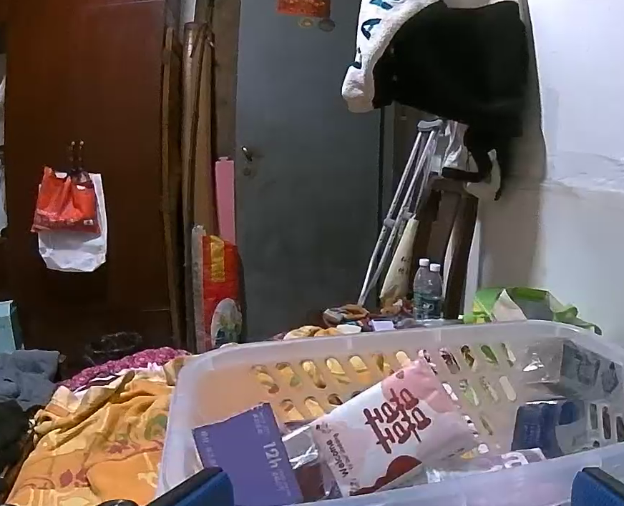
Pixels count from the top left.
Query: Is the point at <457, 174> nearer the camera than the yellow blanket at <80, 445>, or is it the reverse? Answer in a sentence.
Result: The nearer one is the yellow blanket at <80, 445>.
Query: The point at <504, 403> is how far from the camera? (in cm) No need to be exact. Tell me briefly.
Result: Roughly 35 centimeters.
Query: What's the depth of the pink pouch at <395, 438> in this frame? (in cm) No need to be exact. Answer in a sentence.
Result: I'd say 24 centimeters.
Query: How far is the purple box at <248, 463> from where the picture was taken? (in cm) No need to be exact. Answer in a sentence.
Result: It's 22 centimeters away.
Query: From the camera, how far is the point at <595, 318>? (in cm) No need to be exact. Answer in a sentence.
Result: It's roughly 105 centimeters from the lens.
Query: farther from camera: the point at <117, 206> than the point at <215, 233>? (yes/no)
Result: No
